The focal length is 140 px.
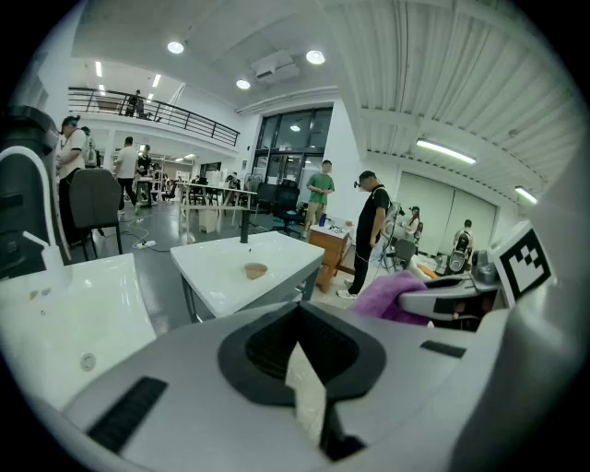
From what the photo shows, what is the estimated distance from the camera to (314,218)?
2818 mm

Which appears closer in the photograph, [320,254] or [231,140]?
[320,254]

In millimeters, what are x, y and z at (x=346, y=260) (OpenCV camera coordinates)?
(942, 488, 2469)

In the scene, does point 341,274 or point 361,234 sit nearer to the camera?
point 361,234

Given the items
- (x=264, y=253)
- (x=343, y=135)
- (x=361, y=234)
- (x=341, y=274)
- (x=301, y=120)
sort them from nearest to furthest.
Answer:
(x=264, y=253)
(x=361, y=234)
(x=341, y=274)
(x=343, y=135)
(x=301, y=120)

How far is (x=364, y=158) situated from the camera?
130.79 inches

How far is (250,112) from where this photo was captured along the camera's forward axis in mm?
4714

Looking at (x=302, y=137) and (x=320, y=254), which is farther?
(x=302, y=137)

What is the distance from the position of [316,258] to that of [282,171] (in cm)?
498.6

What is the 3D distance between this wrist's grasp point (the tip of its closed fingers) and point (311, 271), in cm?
62.2

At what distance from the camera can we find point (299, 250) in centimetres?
78.1

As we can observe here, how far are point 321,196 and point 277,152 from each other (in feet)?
11.721

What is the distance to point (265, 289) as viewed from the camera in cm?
40.2

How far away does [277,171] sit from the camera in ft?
16.817

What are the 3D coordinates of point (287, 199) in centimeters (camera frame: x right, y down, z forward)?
(-16.5, -69.0, 270.0)

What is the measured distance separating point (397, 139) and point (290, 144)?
3.772 meters

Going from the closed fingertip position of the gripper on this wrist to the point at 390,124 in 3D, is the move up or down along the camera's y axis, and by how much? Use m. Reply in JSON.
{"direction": "up", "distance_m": 2.047}

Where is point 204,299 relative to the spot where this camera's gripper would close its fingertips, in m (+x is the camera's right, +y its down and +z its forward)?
(-0.234, 0.108, 0.179)

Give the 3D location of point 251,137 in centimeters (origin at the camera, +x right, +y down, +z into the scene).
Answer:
(-188.8, -412.7, 507.5)

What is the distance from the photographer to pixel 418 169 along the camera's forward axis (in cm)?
282.1

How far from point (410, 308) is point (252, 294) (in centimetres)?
35.3

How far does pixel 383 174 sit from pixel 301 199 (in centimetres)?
273.6

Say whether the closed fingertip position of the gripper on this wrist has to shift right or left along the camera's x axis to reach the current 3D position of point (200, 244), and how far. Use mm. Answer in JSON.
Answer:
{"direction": "left", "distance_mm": 417}

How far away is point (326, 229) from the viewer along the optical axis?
1.623 metres

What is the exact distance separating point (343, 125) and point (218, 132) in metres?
4.770

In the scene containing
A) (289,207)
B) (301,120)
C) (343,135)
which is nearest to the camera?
(289,207)

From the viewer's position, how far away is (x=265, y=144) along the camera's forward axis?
5233 millimetres
